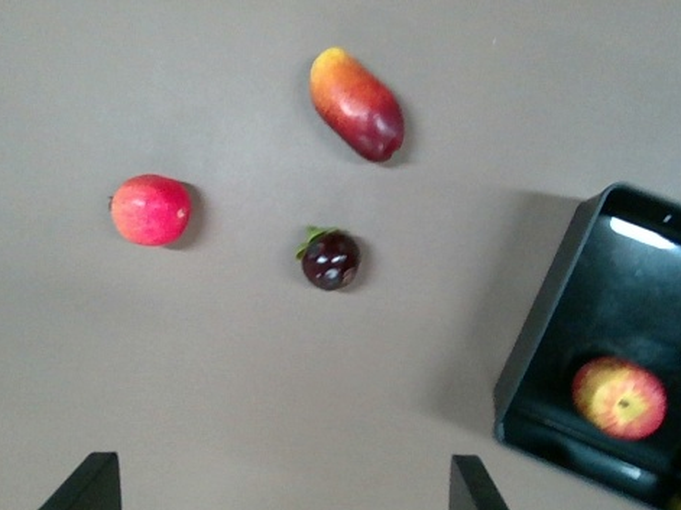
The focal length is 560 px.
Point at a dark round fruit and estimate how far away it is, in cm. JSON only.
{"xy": [330, 257], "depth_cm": 54.5}
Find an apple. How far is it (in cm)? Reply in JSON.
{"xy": [619, 395], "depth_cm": 49.4}
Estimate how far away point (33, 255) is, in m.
0.67
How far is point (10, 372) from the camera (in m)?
0.69
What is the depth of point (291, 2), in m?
0.58
